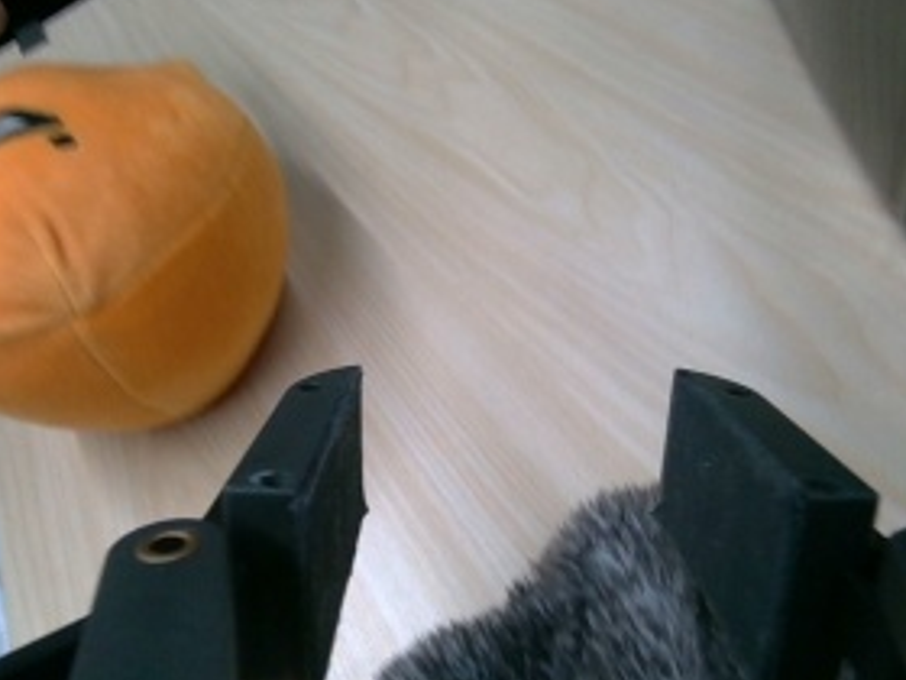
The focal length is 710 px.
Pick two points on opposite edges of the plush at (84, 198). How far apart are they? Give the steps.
True size ≈ 10.9 cm
Edges: (84, 66), (84, 425)
Size in the image = 425 - 66 = 359 px
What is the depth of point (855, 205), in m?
0.216
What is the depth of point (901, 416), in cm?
17.6
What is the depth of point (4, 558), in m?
0.242
